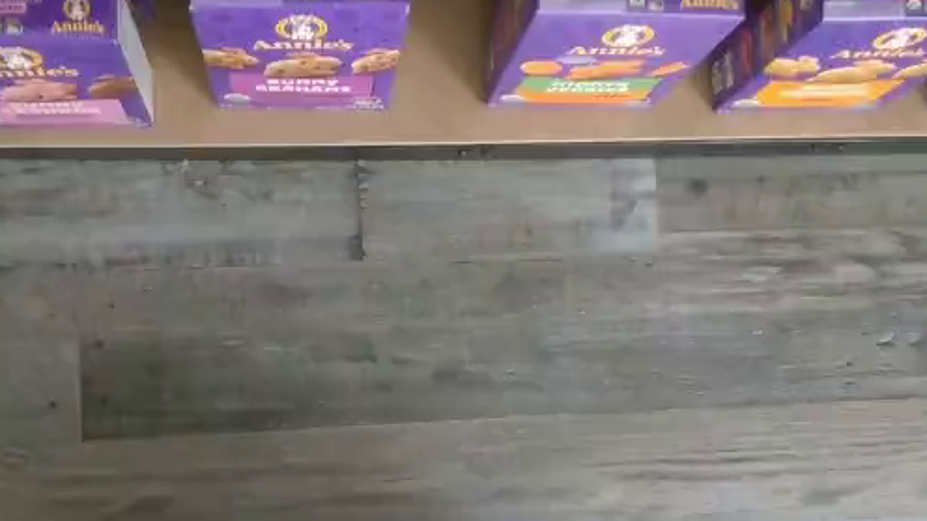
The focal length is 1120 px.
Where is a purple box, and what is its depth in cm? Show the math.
Position in the image: (301, 21)
Opposite edges: (193, 22), (406, 25)
Size in the image = √((406 − 193)² + (25 − 22)²) = 213 px
Physical size ≈ 13.9 cm
Depth = focal length × physical size ÷ size in the image = 1120 × 13.9 ÷ 213 = 73.1 cm
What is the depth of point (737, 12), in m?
0.738
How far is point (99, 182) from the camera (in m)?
0.965
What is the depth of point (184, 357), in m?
0.952
